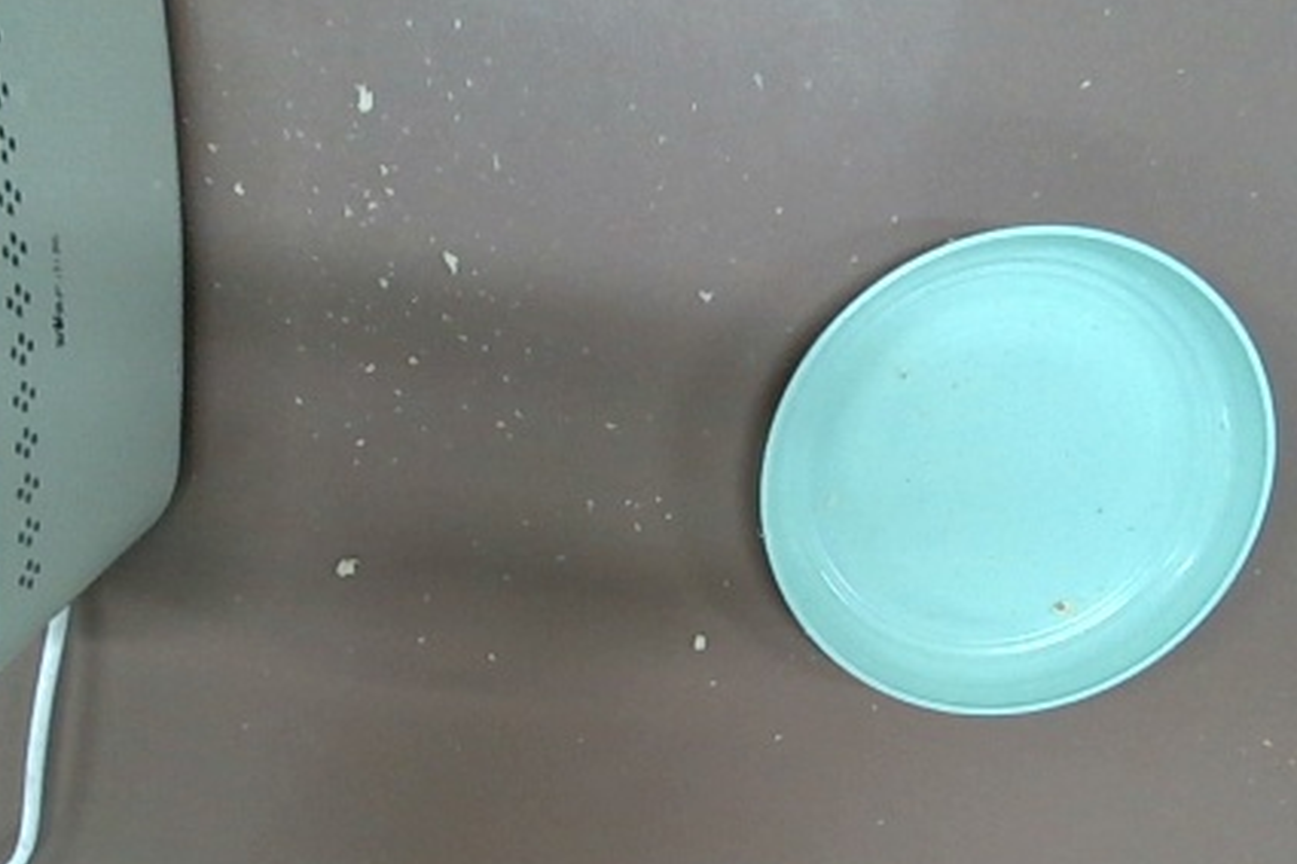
Q1. Tell me if the crumb-dotted blue plate at column 1020, row 453 would slide into a 17 inches opening without touching the sides.
A1. yes

